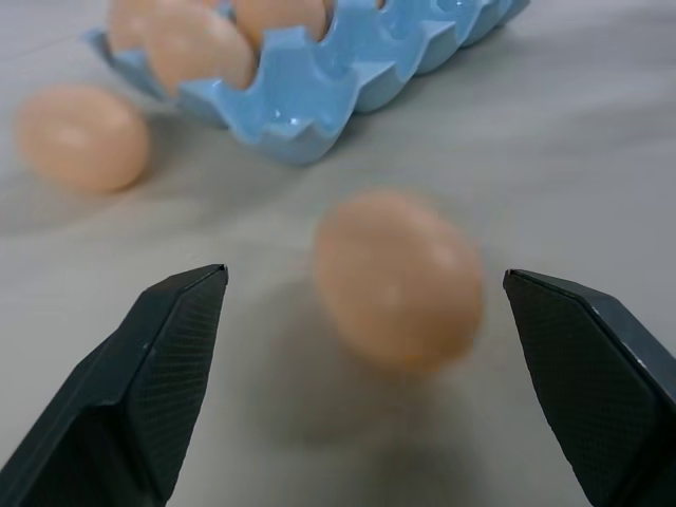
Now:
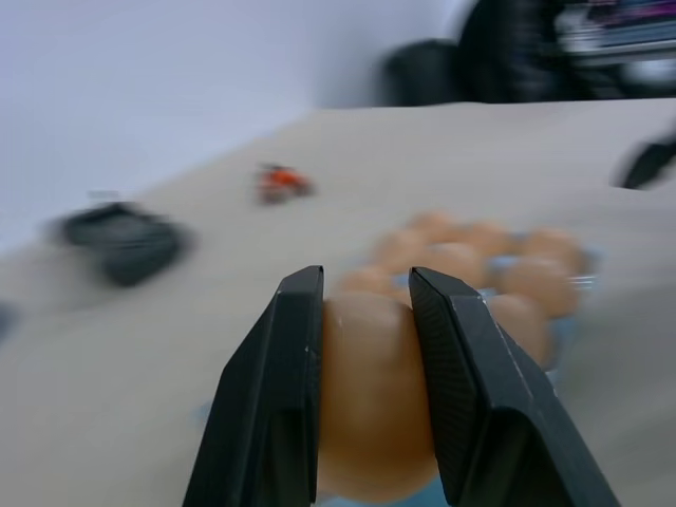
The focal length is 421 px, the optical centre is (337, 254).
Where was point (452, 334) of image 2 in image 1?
on the gripper
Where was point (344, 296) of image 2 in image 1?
moved
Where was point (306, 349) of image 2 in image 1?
on the gripper
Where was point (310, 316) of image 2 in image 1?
on the gripper
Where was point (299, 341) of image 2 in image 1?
on the gripper
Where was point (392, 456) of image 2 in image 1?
moved
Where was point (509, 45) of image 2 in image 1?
out of view
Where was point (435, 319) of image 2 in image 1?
on the gripper
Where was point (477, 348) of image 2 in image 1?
on the gripper
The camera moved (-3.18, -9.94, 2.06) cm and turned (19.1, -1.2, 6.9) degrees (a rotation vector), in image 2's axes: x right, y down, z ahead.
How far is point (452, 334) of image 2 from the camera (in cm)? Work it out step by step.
Same point in image 1: it moves with the camera, so can't triangulate
Depth ≈ 6.8 cm
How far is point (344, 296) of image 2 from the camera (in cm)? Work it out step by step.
Same point in image 1: it moved, so can't triangulate
Depth ≈ 9.7 cm
